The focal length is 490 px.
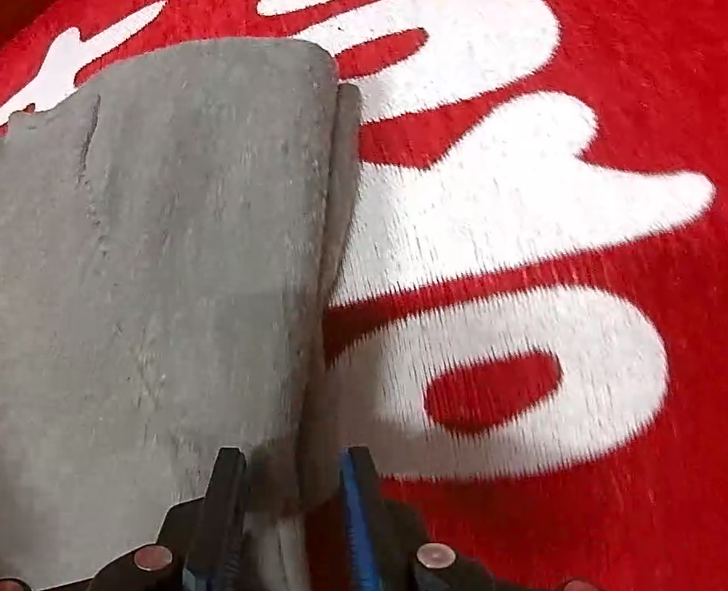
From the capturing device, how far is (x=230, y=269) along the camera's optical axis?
145 millimetres

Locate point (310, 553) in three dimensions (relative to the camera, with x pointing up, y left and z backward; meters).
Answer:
(-0.094, 0.017, -0.163)

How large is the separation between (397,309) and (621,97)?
12.1 cm

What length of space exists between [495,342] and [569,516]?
2.57 inches

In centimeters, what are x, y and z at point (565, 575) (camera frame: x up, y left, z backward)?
(-9.4, -7.4, -14.3)

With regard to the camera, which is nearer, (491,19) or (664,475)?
(664,475)

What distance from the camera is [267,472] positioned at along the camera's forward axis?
0.135m

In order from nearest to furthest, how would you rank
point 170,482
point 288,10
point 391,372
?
point 170,482
point 391,372
point 288,10

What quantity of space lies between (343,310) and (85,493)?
11.7cm

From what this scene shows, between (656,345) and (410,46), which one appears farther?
(410,46)

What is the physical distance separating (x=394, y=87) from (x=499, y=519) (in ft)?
0.532

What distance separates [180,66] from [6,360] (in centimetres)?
14.0

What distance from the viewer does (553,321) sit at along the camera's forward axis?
0.508 ft

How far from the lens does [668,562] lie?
0.444 feet

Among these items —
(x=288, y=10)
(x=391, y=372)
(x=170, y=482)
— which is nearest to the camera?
(x=170, y=482)

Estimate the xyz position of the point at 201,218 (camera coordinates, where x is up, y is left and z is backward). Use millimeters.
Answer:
(25, 51, -151)

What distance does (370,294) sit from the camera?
0.173 m

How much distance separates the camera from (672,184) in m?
0.152

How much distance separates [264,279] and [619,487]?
13.4 centimetres

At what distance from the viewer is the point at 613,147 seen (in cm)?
15.8

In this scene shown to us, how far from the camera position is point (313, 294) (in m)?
0.141

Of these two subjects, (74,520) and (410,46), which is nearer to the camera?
(74,520)

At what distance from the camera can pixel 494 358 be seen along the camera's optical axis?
0.158 metres
